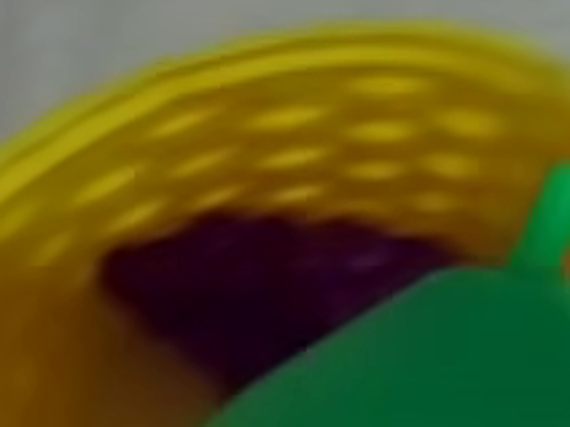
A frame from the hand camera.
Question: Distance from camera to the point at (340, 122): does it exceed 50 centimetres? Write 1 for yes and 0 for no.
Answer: 0

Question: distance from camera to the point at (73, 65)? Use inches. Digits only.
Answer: 15.2

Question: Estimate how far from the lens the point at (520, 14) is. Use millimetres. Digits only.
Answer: 371

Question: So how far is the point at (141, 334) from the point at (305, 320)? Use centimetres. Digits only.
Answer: 5.5

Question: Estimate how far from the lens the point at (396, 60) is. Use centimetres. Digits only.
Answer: 26.5

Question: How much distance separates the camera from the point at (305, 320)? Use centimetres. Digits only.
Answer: 30.2

